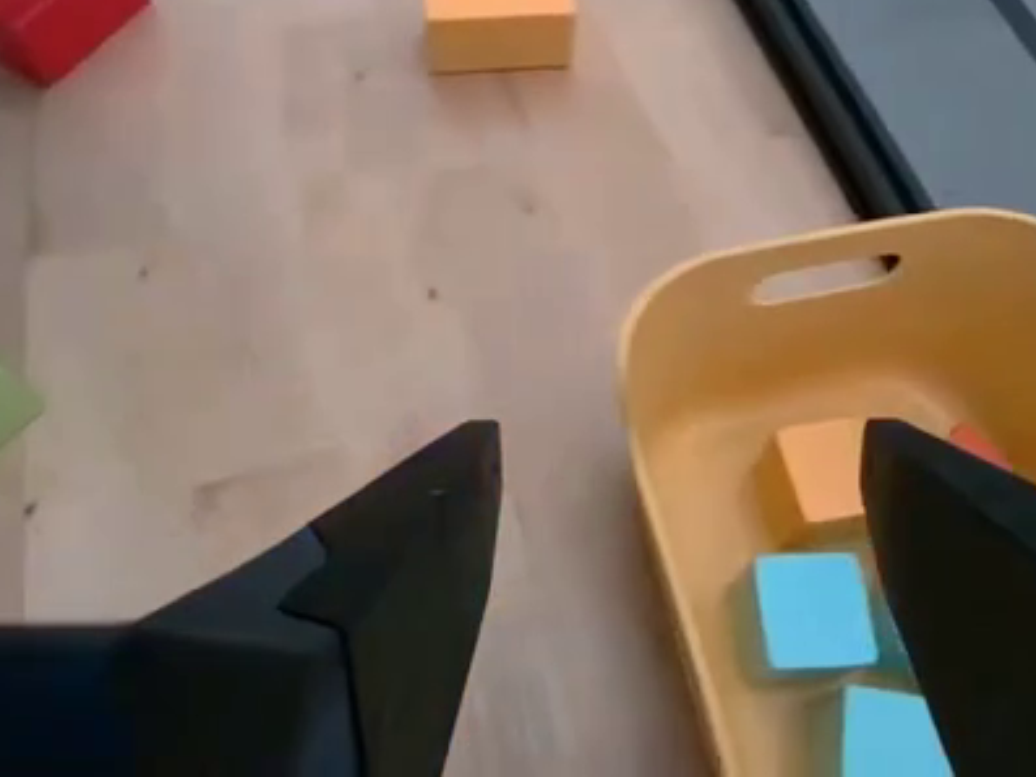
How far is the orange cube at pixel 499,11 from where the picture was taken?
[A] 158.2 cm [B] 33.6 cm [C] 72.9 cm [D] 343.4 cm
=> [B] 33.6 cm
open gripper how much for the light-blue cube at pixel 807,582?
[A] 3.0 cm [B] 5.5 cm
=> [A] 3.0 cm
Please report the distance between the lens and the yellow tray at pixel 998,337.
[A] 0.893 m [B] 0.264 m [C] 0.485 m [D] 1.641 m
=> [B] 0.264 m
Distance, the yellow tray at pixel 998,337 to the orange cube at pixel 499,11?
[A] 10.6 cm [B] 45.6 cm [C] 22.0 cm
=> [C] 22.0 cm
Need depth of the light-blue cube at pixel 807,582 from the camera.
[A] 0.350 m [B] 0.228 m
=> [B] 0.228 m
